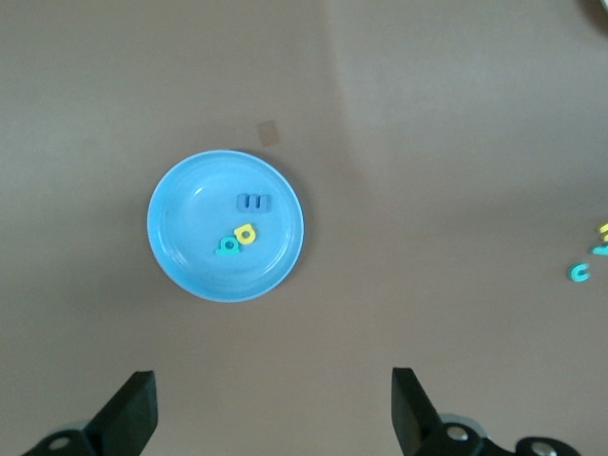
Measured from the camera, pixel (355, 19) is 0.47 m away.
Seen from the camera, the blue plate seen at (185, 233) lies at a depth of 0.52 m.
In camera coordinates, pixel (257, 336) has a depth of 0.57 m.
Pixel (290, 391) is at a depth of 0.59 m.
